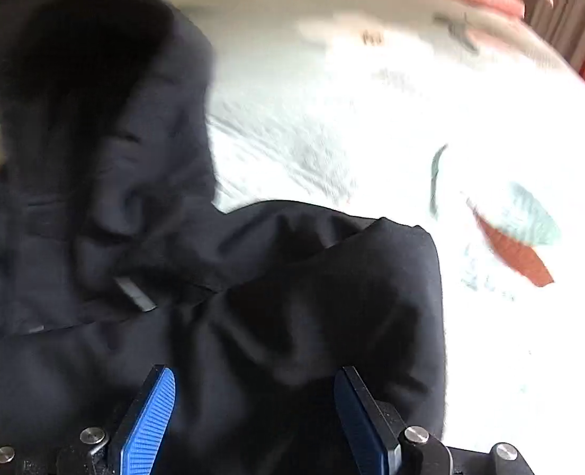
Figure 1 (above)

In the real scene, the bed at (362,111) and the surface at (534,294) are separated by 24 centimeters, point to point.
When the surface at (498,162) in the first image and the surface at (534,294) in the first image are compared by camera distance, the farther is the surface at (498,162) in the first image.
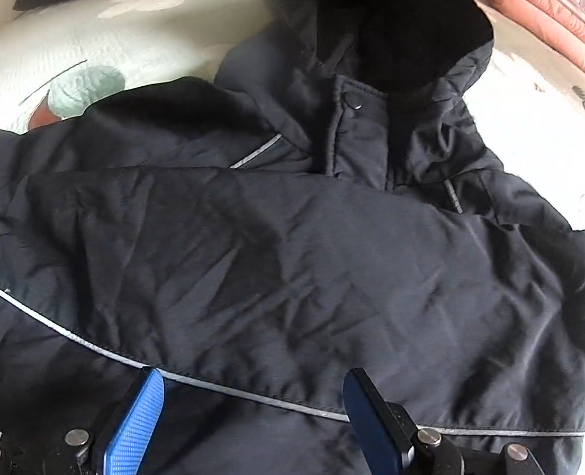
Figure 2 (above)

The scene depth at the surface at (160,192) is 16 centimeters.
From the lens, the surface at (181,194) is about 16 centimeters away.
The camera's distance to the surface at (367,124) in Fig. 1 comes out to 30 centimeters.
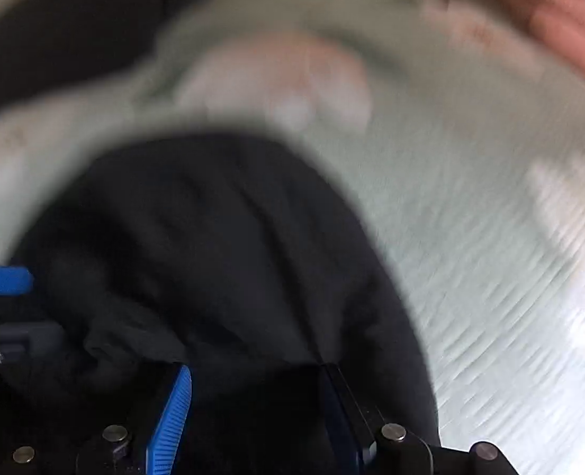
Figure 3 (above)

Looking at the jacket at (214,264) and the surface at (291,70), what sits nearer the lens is the jacket at (214,264).
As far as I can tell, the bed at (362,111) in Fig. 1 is 31 centimeters from the camera.
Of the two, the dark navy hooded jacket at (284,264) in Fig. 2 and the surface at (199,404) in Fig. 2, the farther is the dark navy hooded jacket at (284,264) in Fig. 2.
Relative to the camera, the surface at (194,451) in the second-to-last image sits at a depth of 11 centimeters.
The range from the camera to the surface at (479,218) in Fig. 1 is 25 centimeters.
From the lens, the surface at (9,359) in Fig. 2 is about 11 centimeters away.
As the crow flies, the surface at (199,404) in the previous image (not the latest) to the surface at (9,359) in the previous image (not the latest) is 11 centimeters.
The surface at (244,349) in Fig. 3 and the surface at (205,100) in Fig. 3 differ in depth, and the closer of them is the surface at (244,349) in Fig. 3.
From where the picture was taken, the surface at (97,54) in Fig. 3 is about 27 centimeters away.
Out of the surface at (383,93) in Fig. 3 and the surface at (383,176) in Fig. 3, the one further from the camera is the surface at (383,93) in Fig. 3.
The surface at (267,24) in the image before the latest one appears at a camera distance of 34 centimeters.
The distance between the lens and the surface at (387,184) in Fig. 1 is 26 centimeters.
